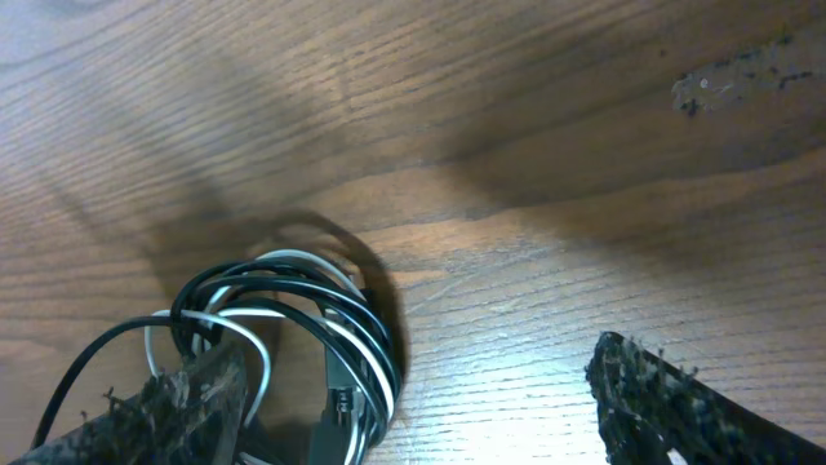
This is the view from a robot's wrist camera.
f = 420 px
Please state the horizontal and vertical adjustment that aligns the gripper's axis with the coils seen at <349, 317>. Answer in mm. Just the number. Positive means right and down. [-25, 33]
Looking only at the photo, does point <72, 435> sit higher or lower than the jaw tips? lower
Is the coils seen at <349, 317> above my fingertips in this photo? yes
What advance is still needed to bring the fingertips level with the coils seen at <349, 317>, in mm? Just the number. 70
